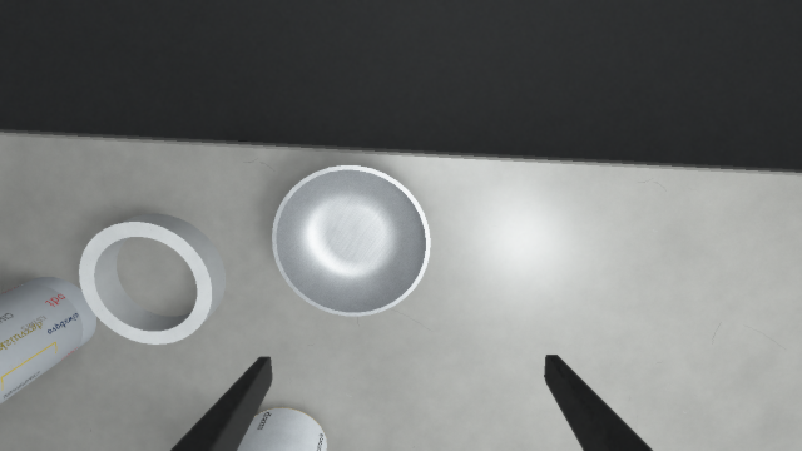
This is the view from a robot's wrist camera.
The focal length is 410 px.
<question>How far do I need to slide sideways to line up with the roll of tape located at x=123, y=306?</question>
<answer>left by 22.2 cm</answer>
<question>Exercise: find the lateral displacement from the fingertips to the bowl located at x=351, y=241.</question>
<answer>left by 4.2 cm</answer>
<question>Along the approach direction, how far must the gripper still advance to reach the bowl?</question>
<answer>20.0 cm</answer>
